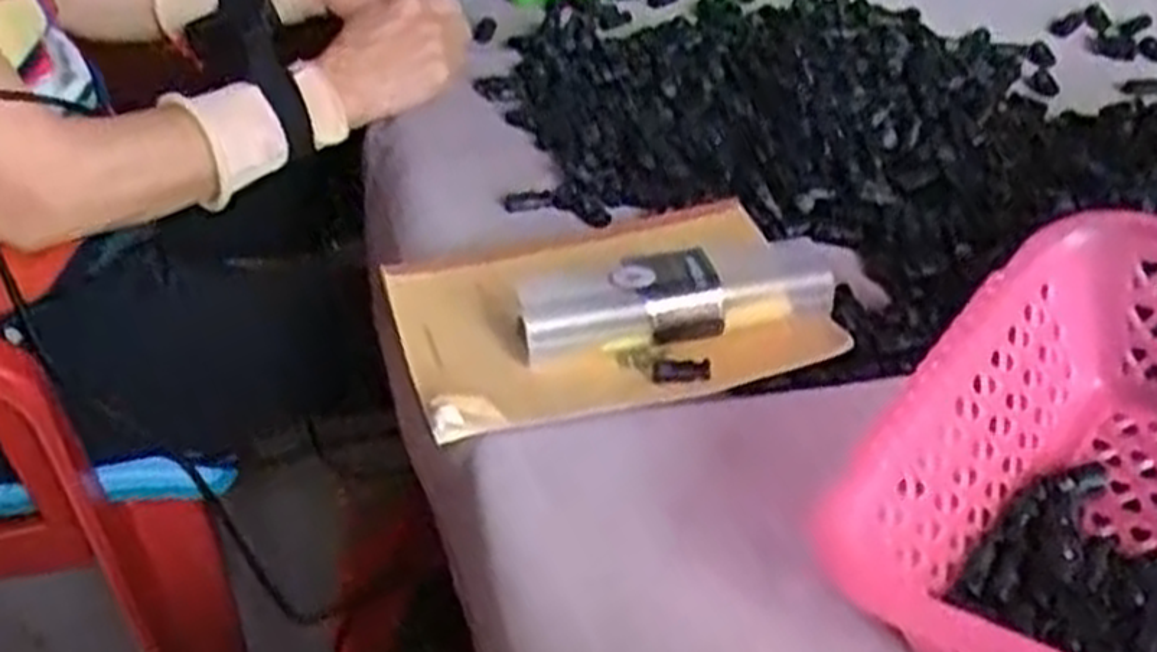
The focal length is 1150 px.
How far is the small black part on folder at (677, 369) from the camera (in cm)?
54.7
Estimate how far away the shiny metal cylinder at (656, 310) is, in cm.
56.9
